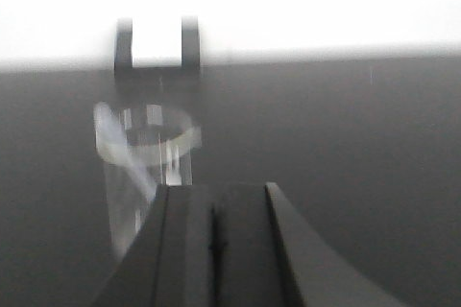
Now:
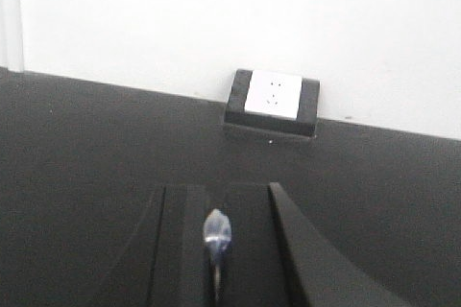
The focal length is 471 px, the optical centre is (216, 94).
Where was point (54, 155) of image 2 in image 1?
out of view
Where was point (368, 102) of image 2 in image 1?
[243, 40]
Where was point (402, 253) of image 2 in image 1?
[283, 139]
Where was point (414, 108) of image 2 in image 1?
[283, 38]
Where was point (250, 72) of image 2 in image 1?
[130, 31]
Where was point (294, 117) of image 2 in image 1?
[179, 65]
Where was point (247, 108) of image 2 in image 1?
[134, 65]
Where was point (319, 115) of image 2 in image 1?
[203, 61]
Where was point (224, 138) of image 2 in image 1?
[116, 93]
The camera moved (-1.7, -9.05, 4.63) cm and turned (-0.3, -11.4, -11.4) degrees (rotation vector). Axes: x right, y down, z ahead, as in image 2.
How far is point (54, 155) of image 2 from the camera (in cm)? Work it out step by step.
Match in image 1: out of view, so can't triangulate
Estimated depth ≈ 65.0 cm
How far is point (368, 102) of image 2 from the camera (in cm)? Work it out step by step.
Match in image 1: (243, 40)
Lens distortion: small
Without the rotation = (243, 40) rotated by (0.3, 11.4, 11.4) degrees = (350, 52)
Shift in y = 52 - 102 = -50 px
Pixels from centre = 52 - 94 = -42 px
Depth = (focal length · move down - pixels from centre · move ahead) / shift = (471 · (-9.05) - (-42) · 4.63) / (-50) = (-4262.55 - (-194.46)) / (-50) = -4068.09 / (-50) = 81.4 cm
